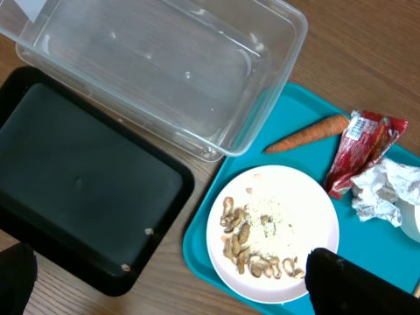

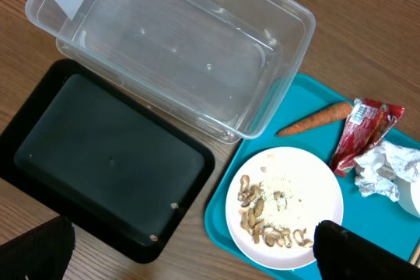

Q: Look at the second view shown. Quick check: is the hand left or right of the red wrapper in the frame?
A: left
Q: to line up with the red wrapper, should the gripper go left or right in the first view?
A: right
